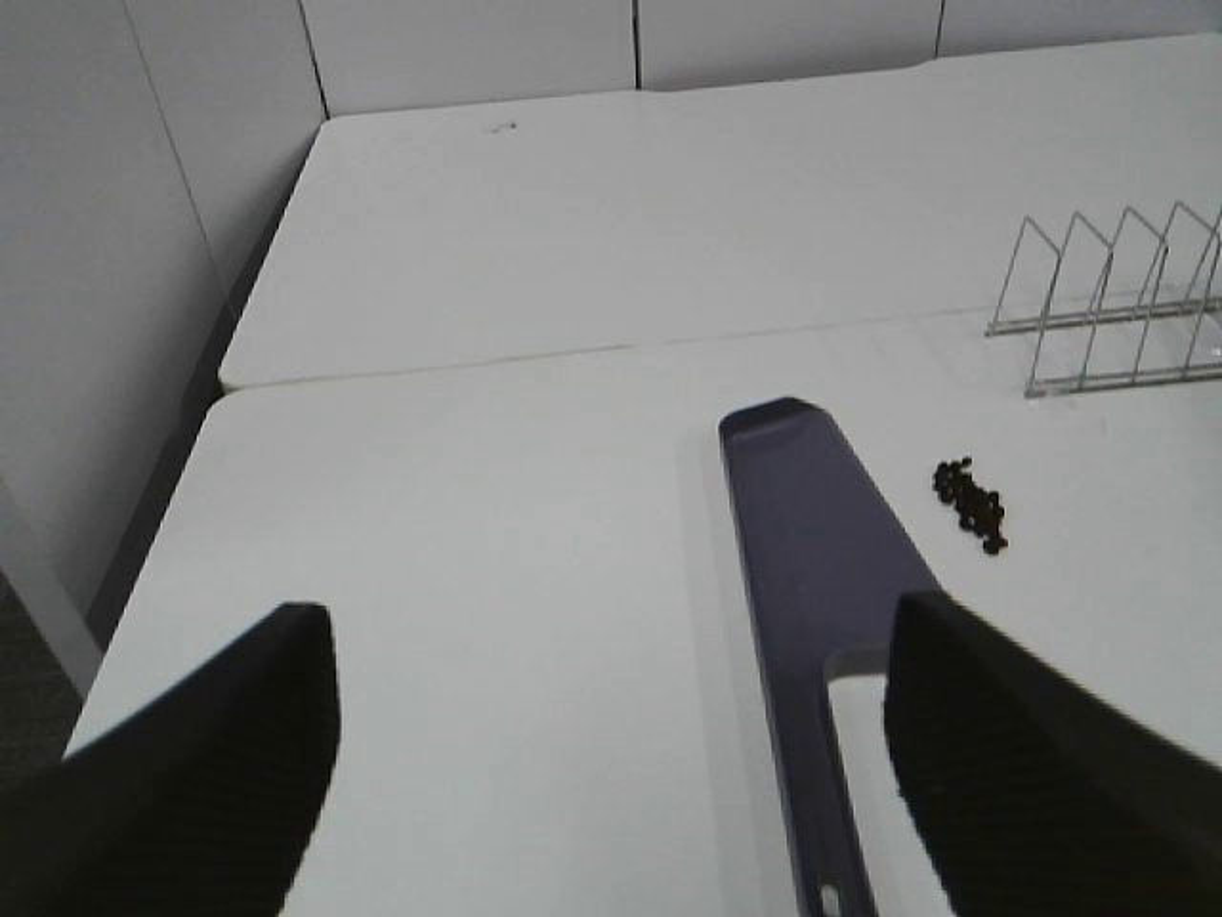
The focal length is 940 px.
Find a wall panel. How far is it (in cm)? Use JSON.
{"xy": [115, 287], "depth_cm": 62.8}
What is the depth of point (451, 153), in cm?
92.6
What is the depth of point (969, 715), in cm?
9.8
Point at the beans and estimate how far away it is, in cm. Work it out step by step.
Pixel: (972, 505)
Opposite edges: (944, 462), (1005, 546)
Size in pixels = √((1005 - 944)² + (546 - 462)²) = 104 px
True size ≈ 6.3 cm
Depth = focal length · true size / size in pixels = 940 · 6.3 / 104 = 56.9 cm
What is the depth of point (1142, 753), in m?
0.081
